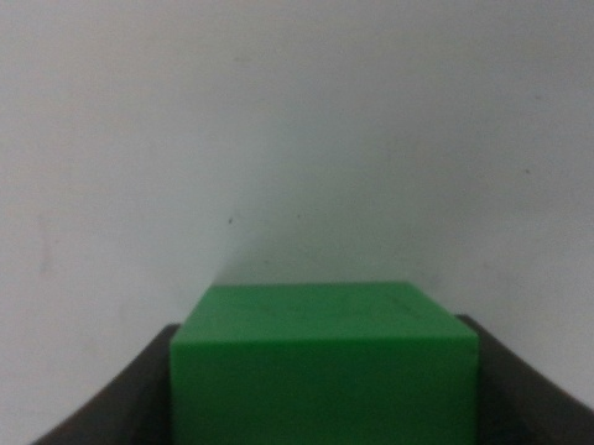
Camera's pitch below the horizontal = 87°
